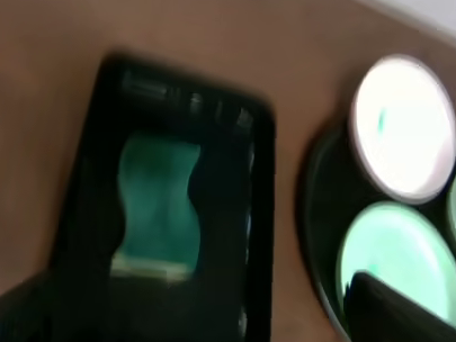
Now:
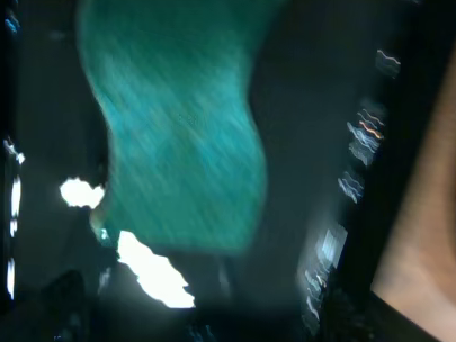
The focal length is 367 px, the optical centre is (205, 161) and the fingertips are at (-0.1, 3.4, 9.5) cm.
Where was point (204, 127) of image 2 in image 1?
[172, 204]
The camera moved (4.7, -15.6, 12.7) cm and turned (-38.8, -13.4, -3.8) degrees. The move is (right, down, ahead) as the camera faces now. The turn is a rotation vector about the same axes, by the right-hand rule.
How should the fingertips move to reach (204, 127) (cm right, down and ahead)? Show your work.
In image 1: (172, 204)
Lens distortion: small
Without the rotation = (172, 204) rotated by (38.8, 13.4, 3.8) degrees = (270, -71)
Shift in y = -71 - 127 = -198 px
Pixels from centre = -71 - 161 = -232 px
Depth = (focal length * move down - pixels from centre * move ahead) / shift = (367 * (-15.6) - (-232) * 12.7) / (-198) = (-5725.2 - (-2946.4)) / (-198) = -2778.8 / (-198) = 14.0 cm
Right of the camera = (x - centre x) * depth / focal length = (204 - 205) * 14.0 / 367 = 0.0 cm
Down from the camera = (y - centre y) * depth / focal length = (127 - 161) * 14.0 / 367 = -1.3 cm
From the fingertips = (right, down, depth) - fingertips = (0.0, -1.3, 14.0) - (-0.1, 3.4, 9.5) = (0.1, -4.7, 4.5) cm
Would closing now pinch that exact spot? no
